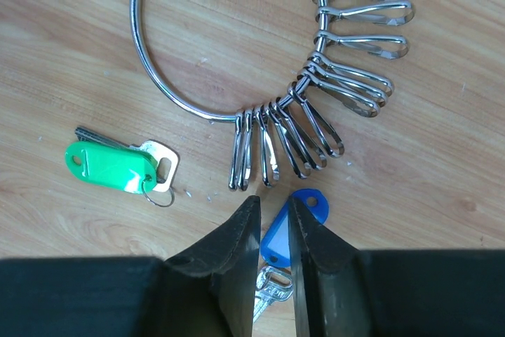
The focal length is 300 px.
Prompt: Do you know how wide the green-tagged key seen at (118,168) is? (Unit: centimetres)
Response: 2.1 centimetres

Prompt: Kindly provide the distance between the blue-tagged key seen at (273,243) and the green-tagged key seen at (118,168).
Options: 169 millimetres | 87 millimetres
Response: 87 millimetres

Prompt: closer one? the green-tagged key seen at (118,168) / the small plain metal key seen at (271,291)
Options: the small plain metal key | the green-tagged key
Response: the green-tagged key

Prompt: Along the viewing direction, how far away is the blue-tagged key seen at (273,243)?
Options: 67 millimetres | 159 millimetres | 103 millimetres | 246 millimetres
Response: 159 millimetres

